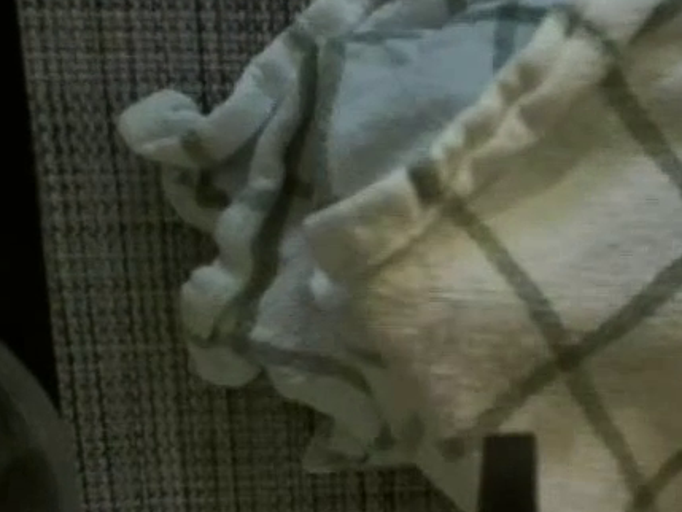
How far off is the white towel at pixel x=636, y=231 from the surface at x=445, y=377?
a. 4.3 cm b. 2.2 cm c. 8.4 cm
a
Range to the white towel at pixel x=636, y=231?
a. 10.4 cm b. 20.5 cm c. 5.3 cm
b
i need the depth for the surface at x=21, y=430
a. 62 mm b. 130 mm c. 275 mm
c
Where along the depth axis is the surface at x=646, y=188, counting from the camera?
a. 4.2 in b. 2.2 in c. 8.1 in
c
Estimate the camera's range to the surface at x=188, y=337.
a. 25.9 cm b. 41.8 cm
a
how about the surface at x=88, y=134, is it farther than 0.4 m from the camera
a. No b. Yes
a
